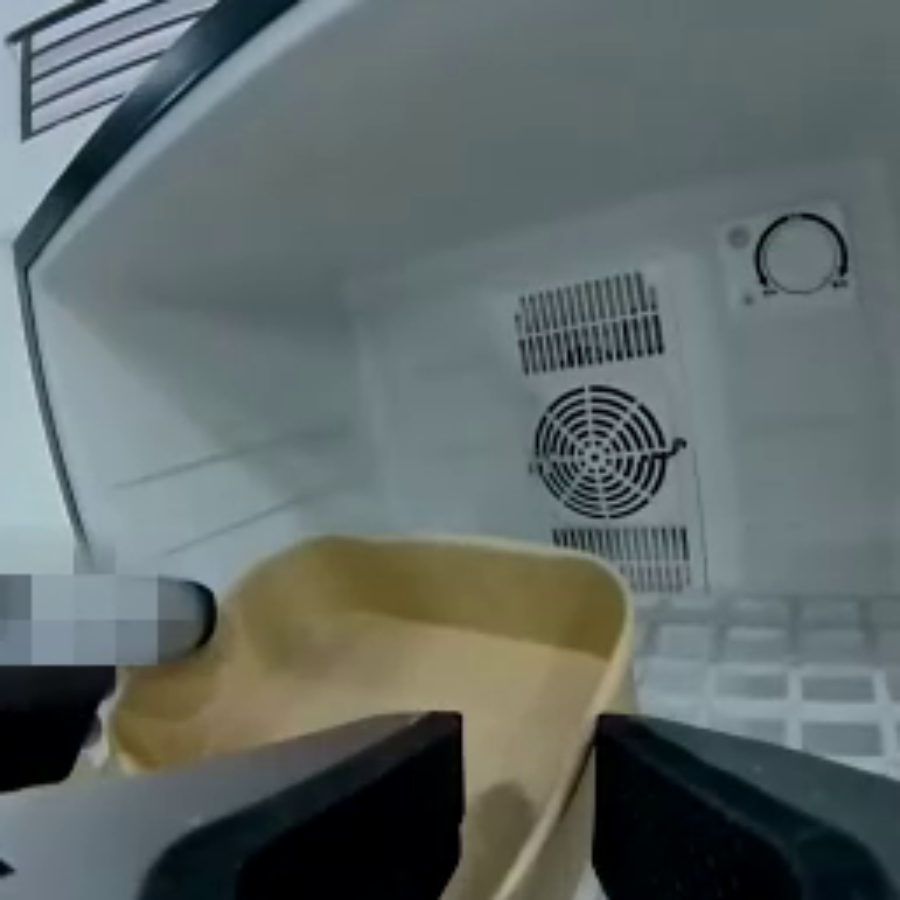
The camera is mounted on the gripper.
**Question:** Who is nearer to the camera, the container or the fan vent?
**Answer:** The container

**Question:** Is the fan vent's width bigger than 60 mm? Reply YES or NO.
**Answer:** YES

